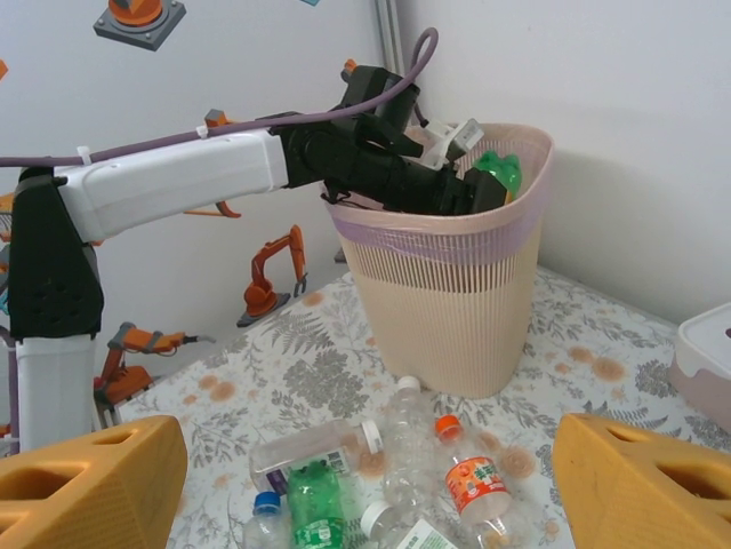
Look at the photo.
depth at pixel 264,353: 30.2 in
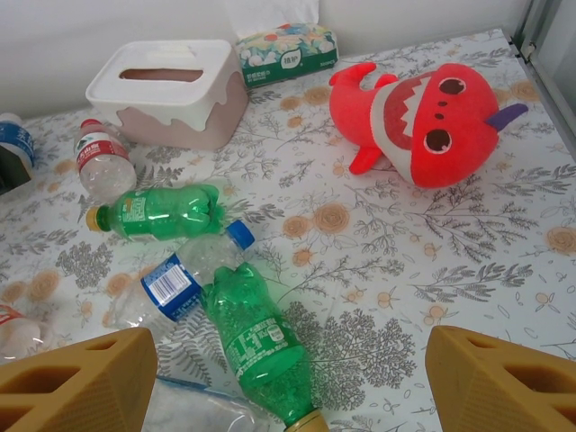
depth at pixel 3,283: 17.6 in
